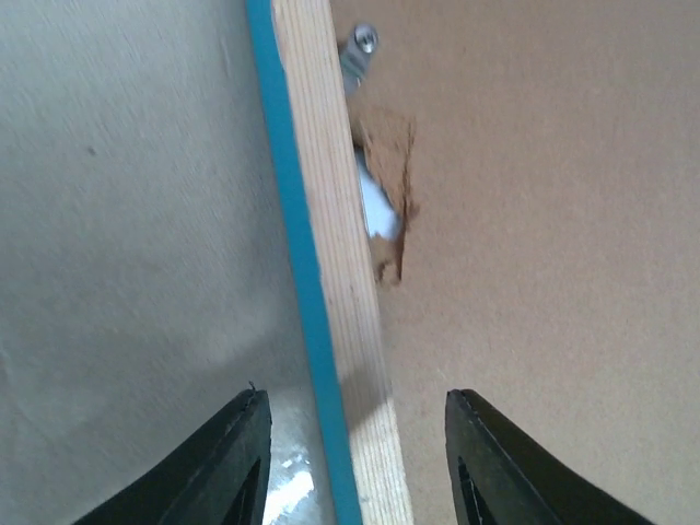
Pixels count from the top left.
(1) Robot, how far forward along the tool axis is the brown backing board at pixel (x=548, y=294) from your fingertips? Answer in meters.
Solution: 0.068 m
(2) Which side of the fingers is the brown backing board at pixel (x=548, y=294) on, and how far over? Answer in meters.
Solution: Right by 0.072 m
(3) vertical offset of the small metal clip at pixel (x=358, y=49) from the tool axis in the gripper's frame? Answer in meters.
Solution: Up by 0.074 m
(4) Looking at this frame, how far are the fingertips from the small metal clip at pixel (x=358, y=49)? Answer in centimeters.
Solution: 9.7 cm
